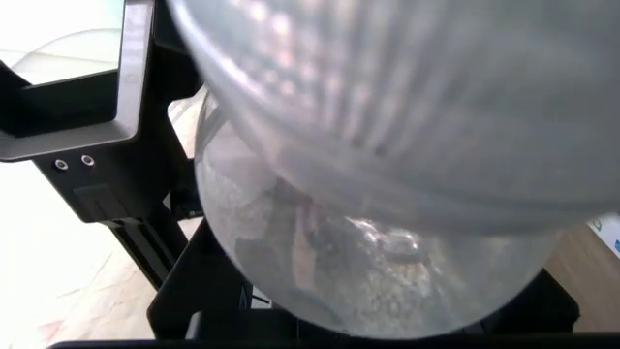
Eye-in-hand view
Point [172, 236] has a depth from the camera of 27 centimeters.
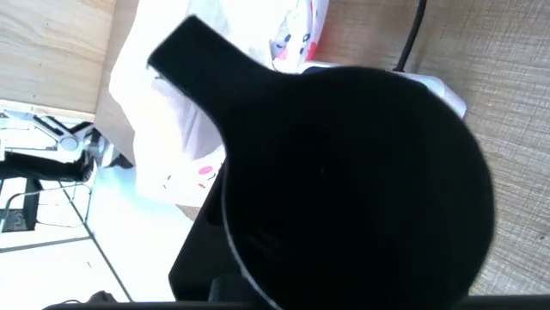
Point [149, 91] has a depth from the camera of 37 centimeters.
